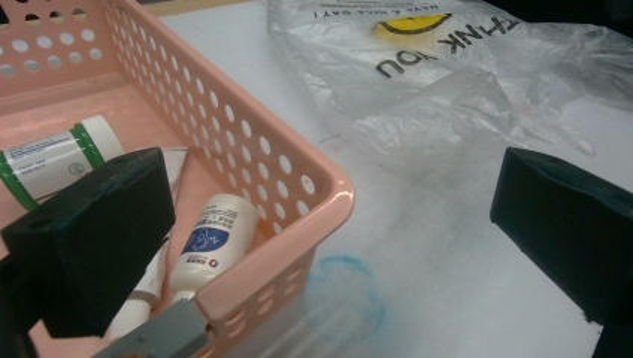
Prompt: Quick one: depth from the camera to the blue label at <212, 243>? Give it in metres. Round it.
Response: It's about 0.15 metres away.

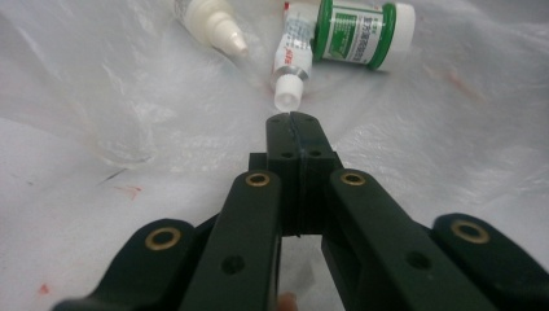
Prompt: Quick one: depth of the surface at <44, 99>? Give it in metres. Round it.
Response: It's about 0.14 metres away.

